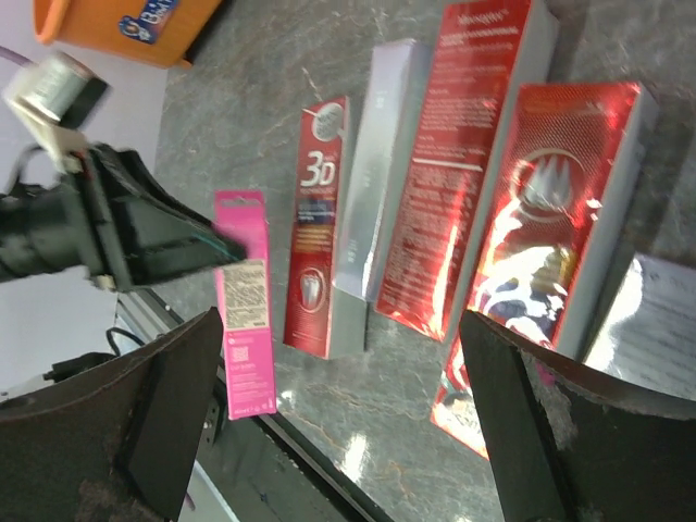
Input: In the camera view, which horizontal direction from the pink carton near [243, 283] is the gripper in?
Output: right
Input: Which side should the gripper move toward to decrease its distance from the red Muesrgtei carton near [324, 318]?
Output: left
Input: Can you tell me whether moving the gripper 6.2 centimeters forward would leave its fingertips short of the pink carton near [243, 283]?
Output: yes
